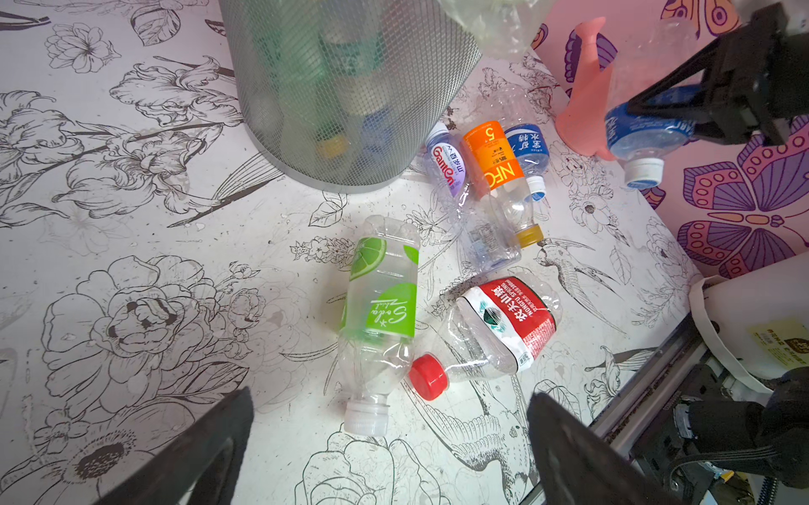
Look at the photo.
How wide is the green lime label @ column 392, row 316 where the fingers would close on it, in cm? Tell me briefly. Measured across, the green lime label @ column 392, row 316 comes to 3.7 cm.
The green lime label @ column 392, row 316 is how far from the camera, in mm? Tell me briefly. The camera is separated from the green lime label @ column 392, row 316 by 221 mm.
